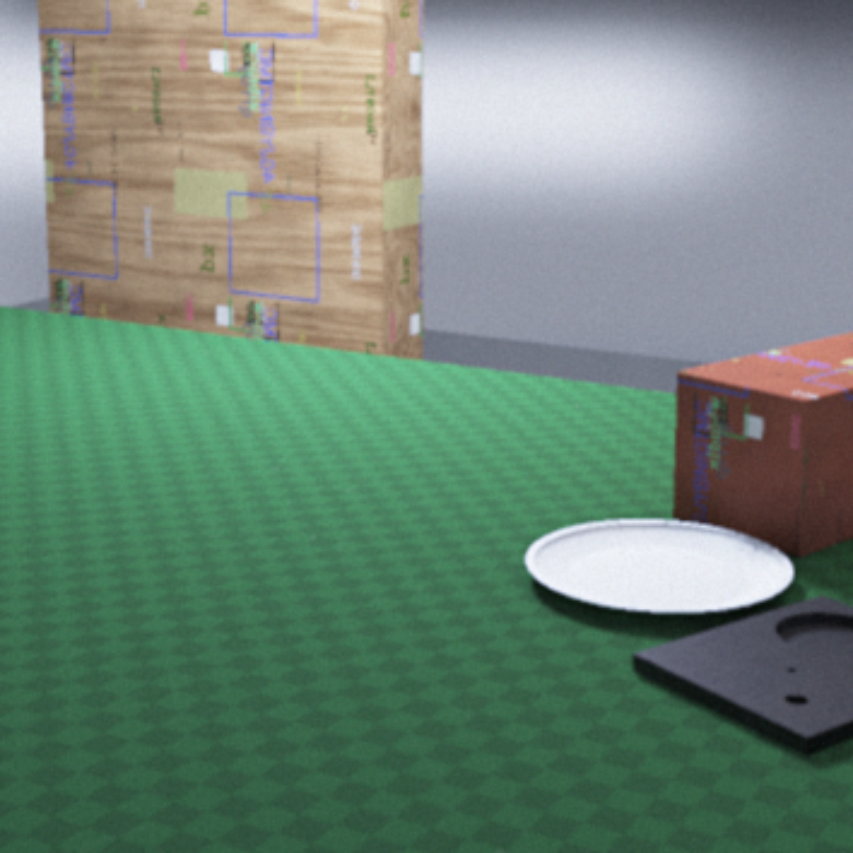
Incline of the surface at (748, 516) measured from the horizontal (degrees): 90
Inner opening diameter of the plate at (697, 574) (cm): 13.0
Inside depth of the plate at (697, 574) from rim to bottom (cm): 0.7
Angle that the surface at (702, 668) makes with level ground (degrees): 0
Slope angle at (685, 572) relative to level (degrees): 0
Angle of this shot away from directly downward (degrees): 75
